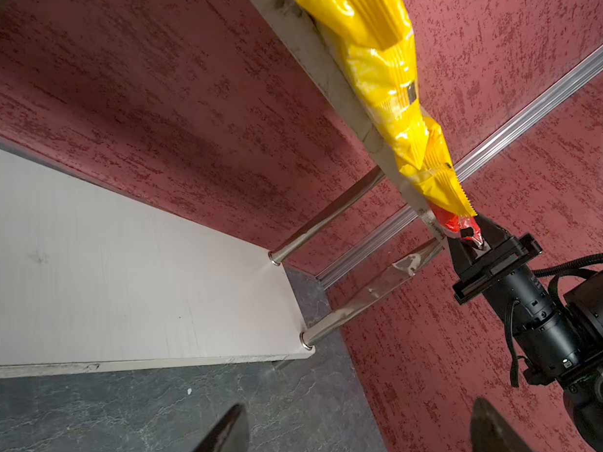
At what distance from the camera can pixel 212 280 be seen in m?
0.469

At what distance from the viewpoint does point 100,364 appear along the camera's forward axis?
303 mm

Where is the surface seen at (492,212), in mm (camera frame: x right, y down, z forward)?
(472, -32, 741)

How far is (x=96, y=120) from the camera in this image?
1.614ft

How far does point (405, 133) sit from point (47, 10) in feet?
1.400

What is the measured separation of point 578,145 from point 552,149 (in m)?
0.054

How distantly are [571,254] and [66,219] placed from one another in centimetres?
83.6

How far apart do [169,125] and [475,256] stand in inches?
17.80

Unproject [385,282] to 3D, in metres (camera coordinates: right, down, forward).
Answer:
(0.133, 0.083, 0.495)

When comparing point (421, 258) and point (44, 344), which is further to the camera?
point (421, 258)

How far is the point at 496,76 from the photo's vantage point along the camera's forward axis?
2.074 feet

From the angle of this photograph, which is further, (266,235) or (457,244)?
(266,235)

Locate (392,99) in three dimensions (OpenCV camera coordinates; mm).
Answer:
(41, -53, 142)

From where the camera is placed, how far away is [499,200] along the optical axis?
0.740 meters

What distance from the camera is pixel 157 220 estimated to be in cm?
45.9

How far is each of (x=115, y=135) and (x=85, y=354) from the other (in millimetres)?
315

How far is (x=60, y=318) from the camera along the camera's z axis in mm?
300

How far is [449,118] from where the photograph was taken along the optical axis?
0.682 meters

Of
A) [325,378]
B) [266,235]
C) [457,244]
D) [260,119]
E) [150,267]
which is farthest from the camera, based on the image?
[266,235]

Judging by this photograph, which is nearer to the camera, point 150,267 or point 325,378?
point 150,267

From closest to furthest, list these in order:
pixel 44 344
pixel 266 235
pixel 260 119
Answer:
pixel 44 344, pixel 260 119, pixel 266 235

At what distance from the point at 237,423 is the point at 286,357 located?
0.429 m

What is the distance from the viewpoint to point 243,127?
1.811 feet
